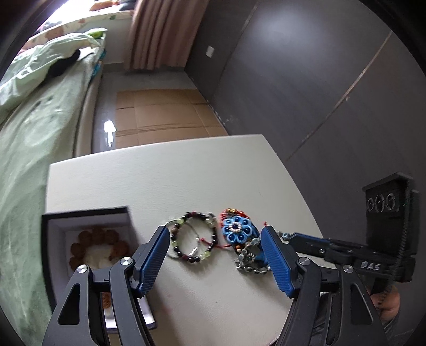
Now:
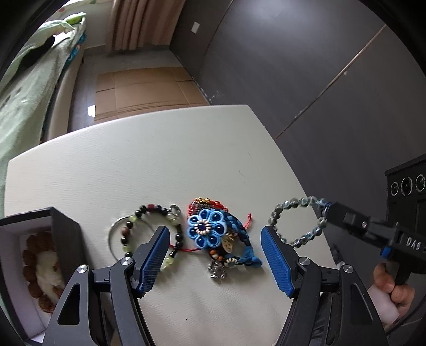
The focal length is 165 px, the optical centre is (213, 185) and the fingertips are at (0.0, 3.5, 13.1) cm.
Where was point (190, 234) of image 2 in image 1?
[224, 232]
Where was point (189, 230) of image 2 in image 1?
[224, 229]
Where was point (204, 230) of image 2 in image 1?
[236, 229]
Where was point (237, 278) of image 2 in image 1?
[259, 270]
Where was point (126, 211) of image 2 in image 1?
[174, 216]
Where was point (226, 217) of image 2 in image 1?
[250, 222]
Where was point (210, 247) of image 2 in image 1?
[238, 243]
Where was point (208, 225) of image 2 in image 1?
[239, 226]
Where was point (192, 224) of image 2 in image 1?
[226, 225]
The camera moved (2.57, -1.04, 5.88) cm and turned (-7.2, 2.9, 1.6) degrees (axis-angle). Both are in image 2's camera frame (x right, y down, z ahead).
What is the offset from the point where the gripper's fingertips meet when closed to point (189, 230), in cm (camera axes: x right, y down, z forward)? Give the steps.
In image 1: (224, 229)
Lens distortion: small
Without the rotation = (224, 229) rotated by (7.2, -2.9, -1.6) degrees = (216, 207)
Disparity in x = 216 - 189 = 27 px
Pixels from centre = 216 - 213 = 3 px
Depth = (focal length · move right - pixels from centre · move ahead) / disparity = (165 · 2.57 - 3 · 5.88) / 27 = (424.05 - 17.64) / 27 = 406.41 / 27 = 15.1 cm
Right of the camera ≈ -2.3 cm
Down from the camera ≈ 4.2 cm
Offset = (right, down, depth) - fingertips = (-2.3, 4.2, 15.1) - (0.0, 3.5, 13.1) = (-2.3, 0.7, 2.0) cm
Between the fingers? no
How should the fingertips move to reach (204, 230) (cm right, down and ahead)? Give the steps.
In image 1: (236, 229)
Lens distortion: small
Without the rotation = (236, 229) rotated by (7.2, -2.9, -1.6) degrees = (228, 207)
Disparity in x = 228 - 204 = 24 px
Pixels from centre = 228 - 213 = 15 px
Depth = (focal length · move right - pixels from centre · move ahead) / disparity = (165 · 2.57 - 15 · 5.88) / 24 = (424.05 - 88.2) / 24 = 335.85 / 24 = 14.0 cm
Right of the camera ≈ -0.8 cm
Down from the camera ≈ 4.0 cm
Offset = (right, down, depth) - fingertips = (-0.8, 4.0, 14.0) - (0.0, 3.5, 13.1) = (-0.8, 0.5, 0.9) cm
Between the fingers? maybe
